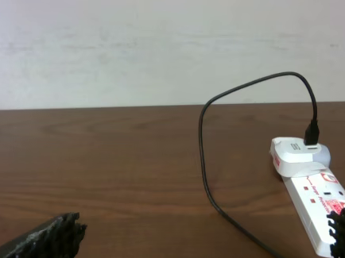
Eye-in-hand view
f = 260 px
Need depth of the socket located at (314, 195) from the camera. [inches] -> Approx. 11.7 inches.
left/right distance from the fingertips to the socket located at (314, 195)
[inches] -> Right by 5.1 inches.
